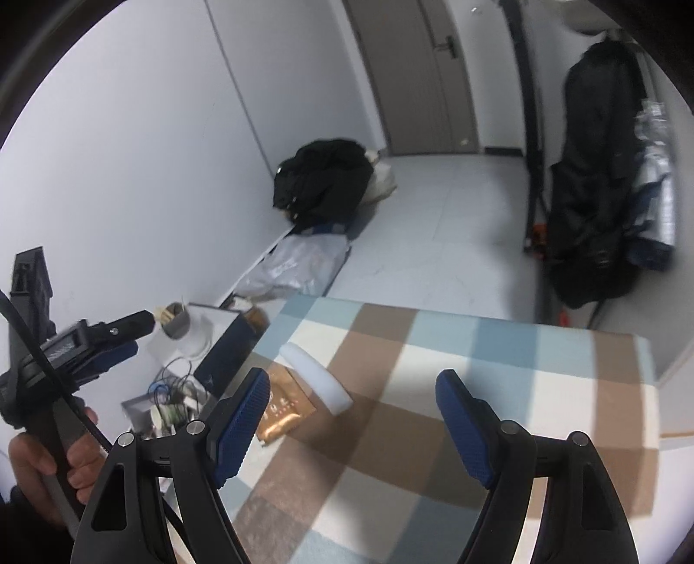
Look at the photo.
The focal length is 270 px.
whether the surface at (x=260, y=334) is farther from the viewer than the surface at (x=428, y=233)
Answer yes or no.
No.
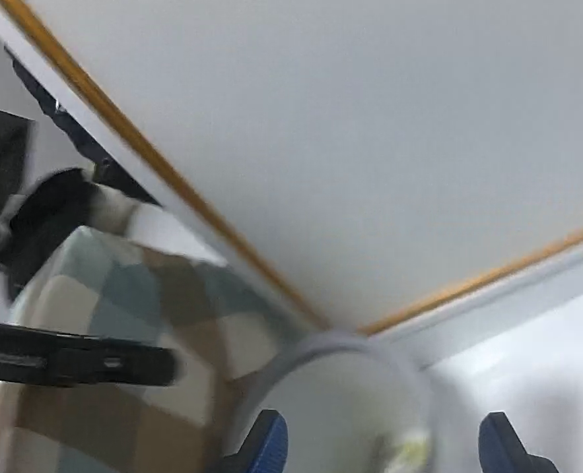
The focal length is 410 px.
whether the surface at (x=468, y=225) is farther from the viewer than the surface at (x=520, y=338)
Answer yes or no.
No.
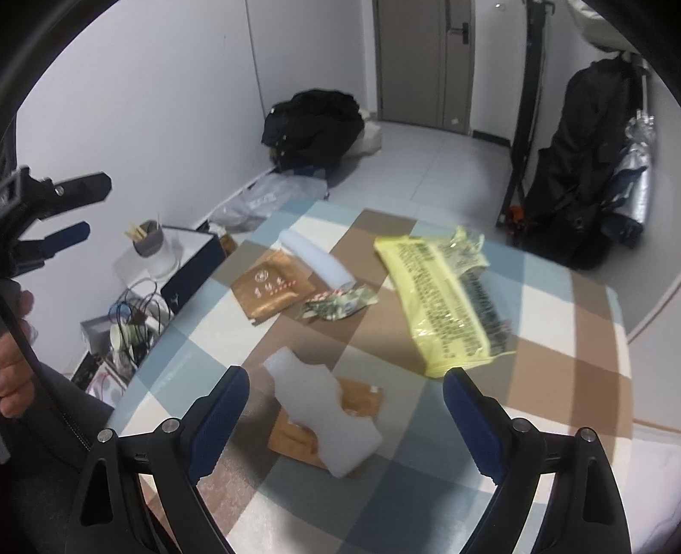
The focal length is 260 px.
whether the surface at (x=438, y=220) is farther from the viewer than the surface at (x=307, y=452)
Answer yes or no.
Yes.
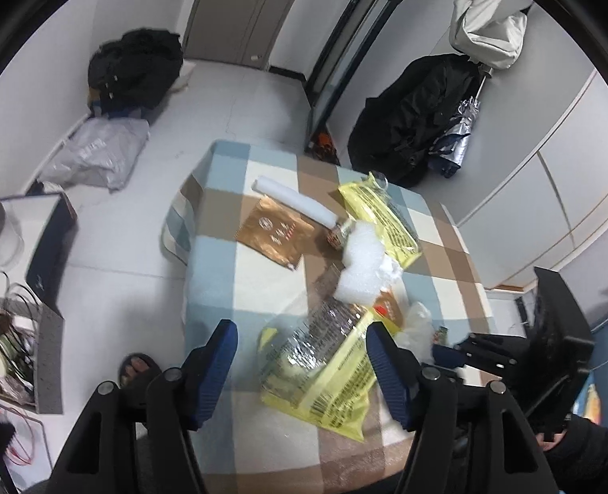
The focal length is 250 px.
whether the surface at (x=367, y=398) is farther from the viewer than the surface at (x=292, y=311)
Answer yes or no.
No.
